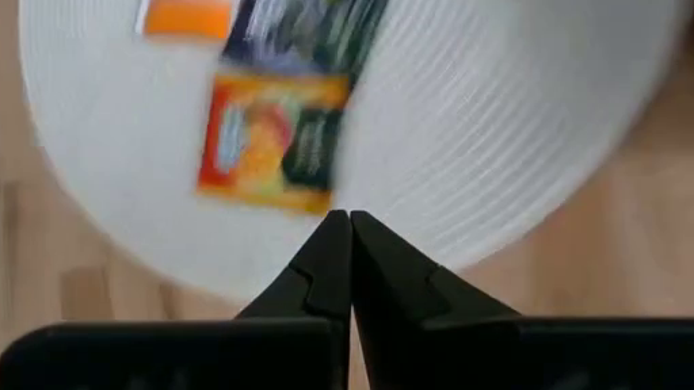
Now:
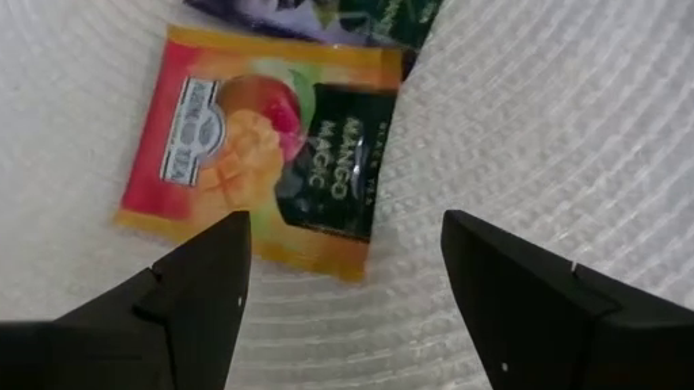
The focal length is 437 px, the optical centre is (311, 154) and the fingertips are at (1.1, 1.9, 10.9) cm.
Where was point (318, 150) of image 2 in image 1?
[301, 143]
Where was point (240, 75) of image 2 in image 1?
[256, 100]
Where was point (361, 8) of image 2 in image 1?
[324, 50]
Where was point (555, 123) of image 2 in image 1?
[440, 119]
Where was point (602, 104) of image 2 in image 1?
[468, 106]
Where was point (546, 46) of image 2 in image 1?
[435, 72]
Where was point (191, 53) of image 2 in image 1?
[228, 88]
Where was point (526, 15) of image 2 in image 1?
[423, 52]
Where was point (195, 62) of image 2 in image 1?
[230, 94]
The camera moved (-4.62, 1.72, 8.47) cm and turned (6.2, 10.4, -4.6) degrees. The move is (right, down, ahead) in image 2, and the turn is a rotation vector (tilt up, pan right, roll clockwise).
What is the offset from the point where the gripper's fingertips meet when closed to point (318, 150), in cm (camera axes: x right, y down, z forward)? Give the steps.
In image 1: (301, 143)
Lens distortion: small
Without the rotation = (301, 143) rotated by (-6.2, -10.4, 4.6) degrees = (219, 187)
Shift in x = 219 - 318 = -99 px
Pixels from centre = 219 - 311 = -92 px
Depth = (focal length * move right - pixels from centre * move ahead) / shift = (437 * (-4.62) - (-92) * 8.47) / (-99) = (-2018.94 - (-779.24)) / (-99) = -1239.7 / (-99) = 12.5 cm
Right of the camera = (x - centre x) * depth / focal length = (318 - 311) * 12.5 / 437 = 0.2 cm
Down from the camera = (y - centre y) * depth / focal length = (150 - 154) * 12.5 / 437 = -0.1 cm
Offset = (right, down, depth) - fingertips = (0.2, -0.1, 12.5) - (1.1, 1.9, 10.9) = (-0.9, -2.0, 1.6) cm
Between the fingers? no
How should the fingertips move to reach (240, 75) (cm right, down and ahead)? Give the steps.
In image 1: (256, 100)
Lens distortion: small
Without the rotation = (256, 100) rotated by (-6.2, -10.4, 4.6) degrees = (176, 139)
Shift in x = 176 - 240 = -64 px
Pixels from centre = 176 - 311 = -135 px
Depth = (focal length * move right - pixels from centre * move ahead) / shift = (437 * (-4.62) - (-135) * 8.47) / (-64) = (-2018.94 - (-1143.45)) / (-64) = -875.49 / (-64) = 13.7 cm
Right of the camera = (x - centre x) * depth / focal length = (240 - 311) * 13.7 / 437 = -2.2 cm
Down from the camera = (y - centre y) * depth / focal length = (75 - 154) * 13.7 / 437 = -2.5 cm
Offset = (right, down, depth) - fingertips = (-2.2, -2.5, 13.7) - (1.1, 1.9, 10.9) = (-3.3, -4.4, 2.8) cm
Between the fingers? no
